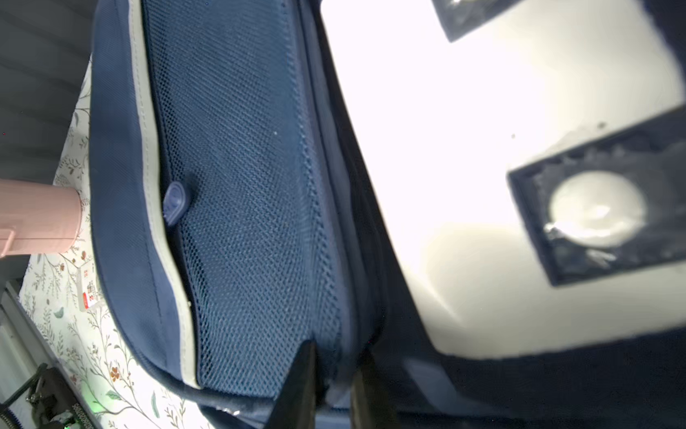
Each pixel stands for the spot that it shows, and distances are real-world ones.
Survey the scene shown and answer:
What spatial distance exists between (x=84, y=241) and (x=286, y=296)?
0.434 metres

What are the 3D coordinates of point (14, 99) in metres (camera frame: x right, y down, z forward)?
(-0.479, -0.157, 0.377)

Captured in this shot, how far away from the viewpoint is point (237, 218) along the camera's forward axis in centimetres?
10.4

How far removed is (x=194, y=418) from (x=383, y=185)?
311 millimetres

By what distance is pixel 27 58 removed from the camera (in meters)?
0.374

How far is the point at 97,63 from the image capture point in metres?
0.161

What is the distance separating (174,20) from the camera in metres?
0.126

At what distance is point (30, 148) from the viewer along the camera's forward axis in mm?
407

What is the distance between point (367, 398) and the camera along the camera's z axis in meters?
0.070

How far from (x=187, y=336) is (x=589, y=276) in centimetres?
13.5

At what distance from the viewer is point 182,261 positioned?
120 mm

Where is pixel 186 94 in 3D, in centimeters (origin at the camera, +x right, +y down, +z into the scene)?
(-7.2, -5.2, 12.1)

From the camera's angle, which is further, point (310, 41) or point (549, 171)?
point (310, 41)

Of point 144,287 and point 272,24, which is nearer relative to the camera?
point 272,24

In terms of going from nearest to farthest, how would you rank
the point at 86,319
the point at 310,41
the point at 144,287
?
the point at 310,41 < the point at 144,287 < the point at 86,319

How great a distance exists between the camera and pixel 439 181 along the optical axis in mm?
73

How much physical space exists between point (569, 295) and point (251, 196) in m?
0.096
